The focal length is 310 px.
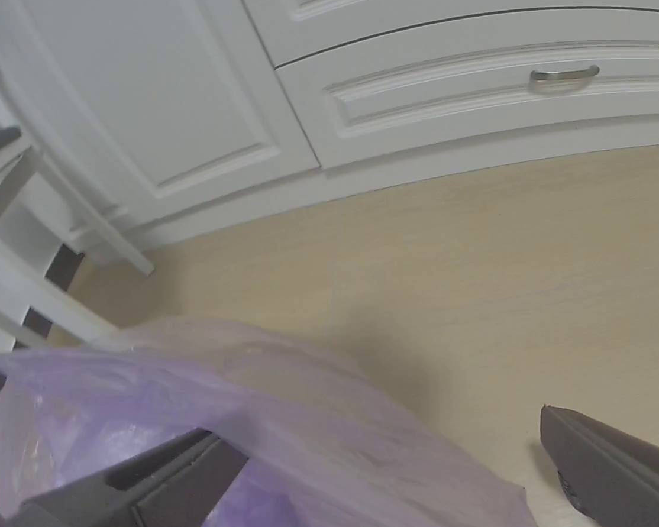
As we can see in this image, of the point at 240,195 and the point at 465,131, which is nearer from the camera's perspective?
the point at 465,131

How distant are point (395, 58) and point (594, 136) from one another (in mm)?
370

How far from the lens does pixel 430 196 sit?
49.3 centimetres

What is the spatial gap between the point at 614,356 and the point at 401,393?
0.831ft

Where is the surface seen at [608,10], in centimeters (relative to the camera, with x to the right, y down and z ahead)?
(33.9, -33.6, 21.6)

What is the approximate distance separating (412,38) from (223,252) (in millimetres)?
505

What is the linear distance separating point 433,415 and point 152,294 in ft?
2.043

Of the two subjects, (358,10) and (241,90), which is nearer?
(358,10)

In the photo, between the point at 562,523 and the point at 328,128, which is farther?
the point at 328,128

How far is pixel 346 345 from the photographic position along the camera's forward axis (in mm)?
399

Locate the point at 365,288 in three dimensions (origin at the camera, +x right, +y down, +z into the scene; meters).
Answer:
(0.052, 0.036, 0.438)

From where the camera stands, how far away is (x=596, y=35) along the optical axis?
247mm

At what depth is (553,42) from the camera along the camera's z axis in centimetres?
27.7

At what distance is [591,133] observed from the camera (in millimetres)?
371

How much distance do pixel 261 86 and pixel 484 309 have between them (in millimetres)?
429

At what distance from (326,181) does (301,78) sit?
0.193 metres

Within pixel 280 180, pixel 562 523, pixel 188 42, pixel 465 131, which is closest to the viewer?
pixel 562 523

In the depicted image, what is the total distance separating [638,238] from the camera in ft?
0.957

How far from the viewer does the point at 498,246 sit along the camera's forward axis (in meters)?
0.385

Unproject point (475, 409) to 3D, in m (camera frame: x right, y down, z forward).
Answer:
(0.152, 0.160, 0.287)

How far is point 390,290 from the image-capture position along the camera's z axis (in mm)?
420

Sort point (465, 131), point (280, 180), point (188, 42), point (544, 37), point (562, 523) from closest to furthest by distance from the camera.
point (562, 523) → point (544, 37) → point (188, 42) → point (465, 131) → point (280, 180)

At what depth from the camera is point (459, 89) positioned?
0.364 m
